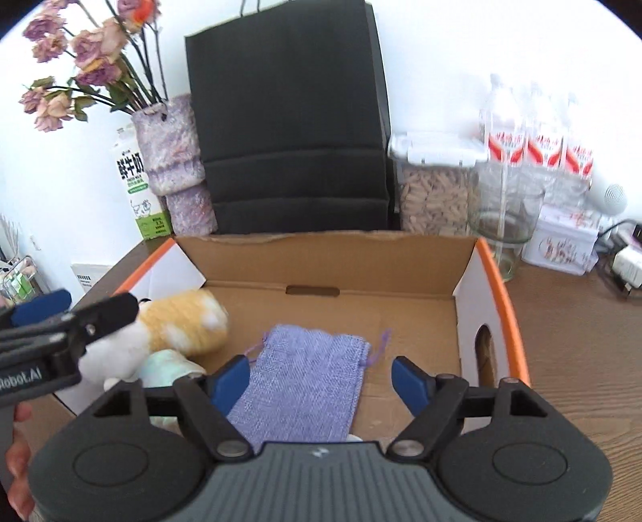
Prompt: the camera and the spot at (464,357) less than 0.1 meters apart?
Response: No.

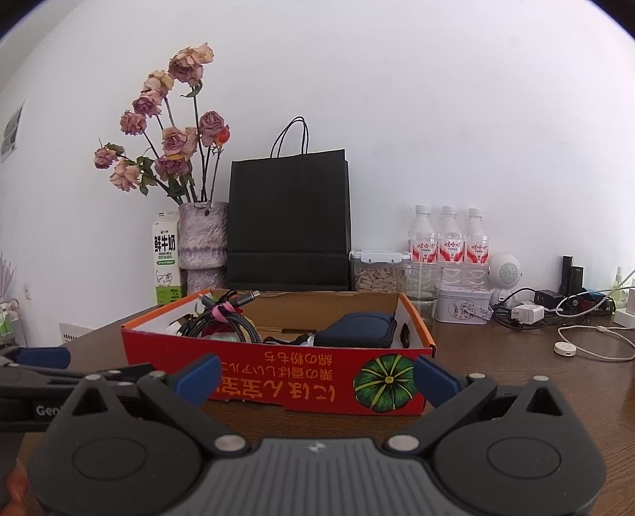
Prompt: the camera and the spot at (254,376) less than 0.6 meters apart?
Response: Yes.

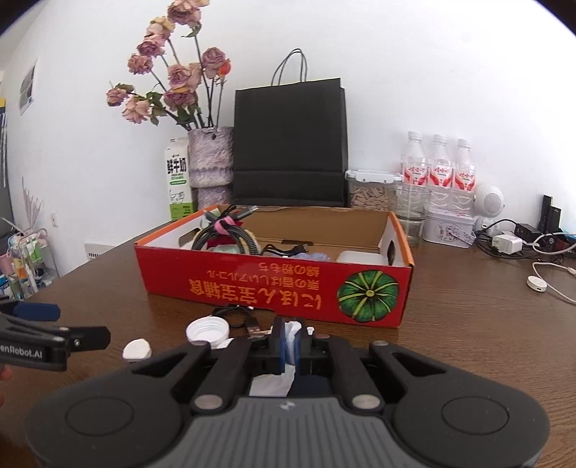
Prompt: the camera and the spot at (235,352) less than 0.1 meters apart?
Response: Yes.

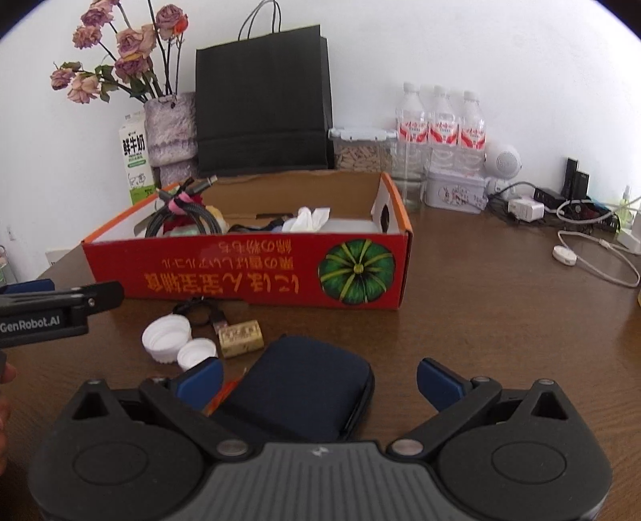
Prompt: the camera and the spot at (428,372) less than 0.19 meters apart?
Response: Yes.

